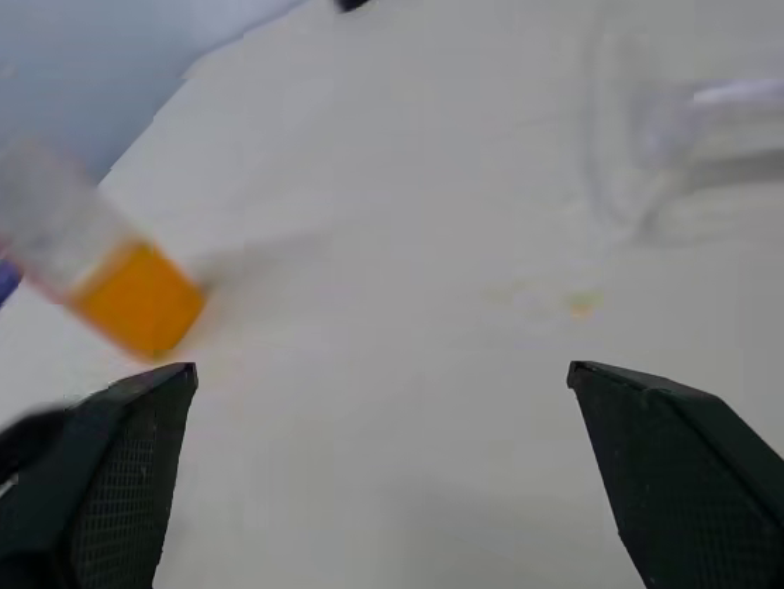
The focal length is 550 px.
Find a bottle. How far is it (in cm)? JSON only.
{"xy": [28, 206], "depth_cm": 26.7}
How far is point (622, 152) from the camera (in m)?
0.220
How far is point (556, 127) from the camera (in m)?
0.257
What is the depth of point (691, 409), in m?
0.072
